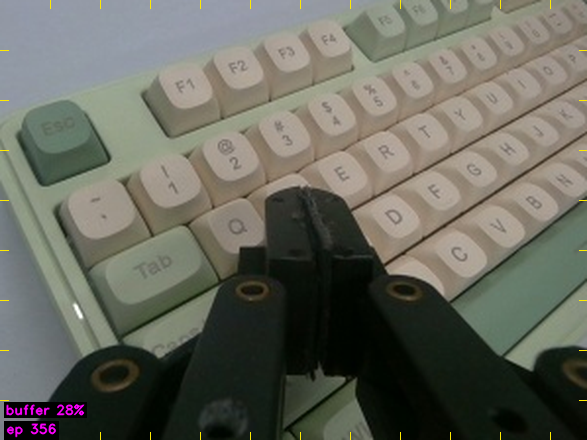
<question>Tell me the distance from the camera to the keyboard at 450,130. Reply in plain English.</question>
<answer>About 15.1 cm from the camera.</answer>
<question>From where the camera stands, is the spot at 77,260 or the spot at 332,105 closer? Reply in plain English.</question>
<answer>Closer: the spot at 77,260</answer>
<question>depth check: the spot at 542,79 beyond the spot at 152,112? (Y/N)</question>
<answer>Y.</answer>
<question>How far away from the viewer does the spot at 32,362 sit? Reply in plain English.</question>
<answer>Close to 11.1 cm.</answer>
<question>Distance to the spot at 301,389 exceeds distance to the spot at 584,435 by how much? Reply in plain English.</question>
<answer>I'd say 4.4 cm.</answer>
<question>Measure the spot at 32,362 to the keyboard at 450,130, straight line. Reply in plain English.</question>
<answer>I'd say 14.9 cm.</answer>
